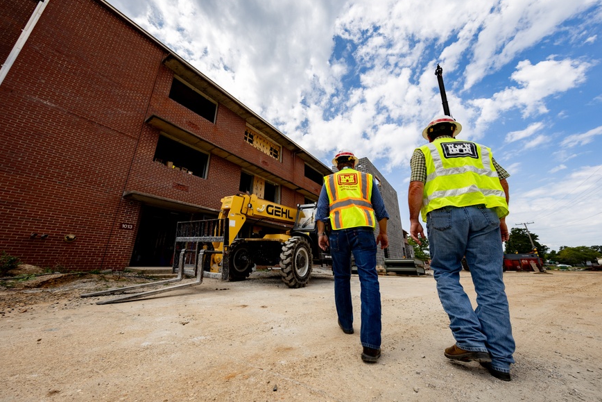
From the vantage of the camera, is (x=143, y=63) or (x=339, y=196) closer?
(x=339, y=196)

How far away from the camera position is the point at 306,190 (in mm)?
14861

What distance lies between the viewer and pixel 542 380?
139cm

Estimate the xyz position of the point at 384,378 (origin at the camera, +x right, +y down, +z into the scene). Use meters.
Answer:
(0.51, 1.08, 1.42)

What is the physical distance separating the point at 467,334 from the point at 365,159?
2163cm

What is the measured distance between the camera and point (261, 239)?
6002 millimetres

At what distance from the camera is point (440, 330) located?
2326 millimetres

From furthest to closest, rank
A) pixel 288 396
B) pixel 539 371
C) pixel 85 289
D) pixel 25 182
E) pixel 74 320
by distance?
pixel 25 182 → pixel 85 289 → pixel 74 320 → pixel 539 371 → pixel 288 396

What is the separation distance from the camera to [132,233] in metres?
7.30

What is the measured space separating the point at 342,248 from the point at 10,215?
7853 mm

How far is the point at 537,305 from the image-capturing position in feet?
11.1

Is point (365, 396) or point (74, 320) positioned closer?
point (365, 396)

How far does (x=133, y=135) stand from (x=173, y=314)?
734 centimetres

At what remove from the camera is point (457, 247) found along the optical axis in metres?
1.75

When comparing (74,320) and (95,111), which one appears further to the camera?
(95,111)

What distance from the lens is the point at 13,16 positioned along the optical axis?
21.3ft

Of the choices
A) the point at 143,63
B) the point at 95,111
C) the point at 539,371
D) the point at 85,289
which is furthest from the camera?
the point at 143,63

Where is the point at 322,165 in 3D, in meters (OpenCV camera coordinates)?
(1.58, -2.57, 16.88)

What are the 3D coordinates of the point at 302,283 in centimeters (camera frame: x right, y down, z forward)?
(4, 193, 546)

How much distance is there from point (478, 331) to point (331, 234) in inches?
50.0

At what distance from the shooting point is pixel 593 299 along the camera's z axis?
12.7ft

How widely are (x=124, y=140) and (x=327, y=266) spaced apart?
35.9ft

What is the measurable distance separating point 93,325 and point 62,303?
1547mm
